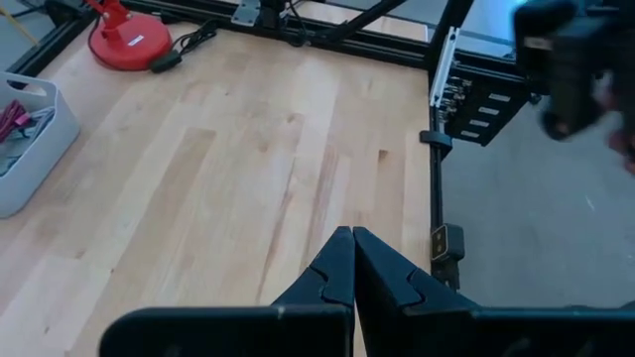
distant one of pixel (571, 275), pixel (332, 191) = pixel (571, 275)
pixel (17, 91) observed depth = 484 mm
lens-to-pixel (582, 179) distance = 1761 mm
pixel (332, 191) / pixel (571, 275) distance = 1514 mm
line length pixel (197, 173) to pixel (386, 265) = 478 mm
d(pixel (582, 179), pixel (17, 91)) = 2307 mm
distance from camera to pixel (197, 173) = 505 mm
